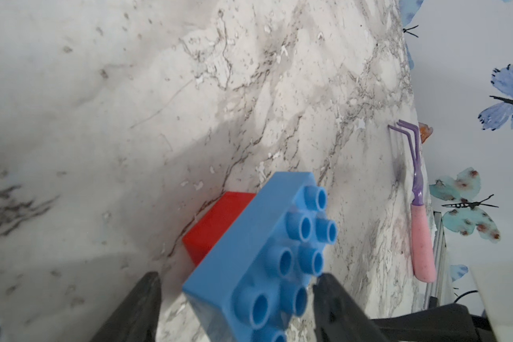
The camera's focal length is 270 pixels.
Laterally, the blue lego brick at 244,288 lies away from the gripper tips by 0.2 centimeters to the right.
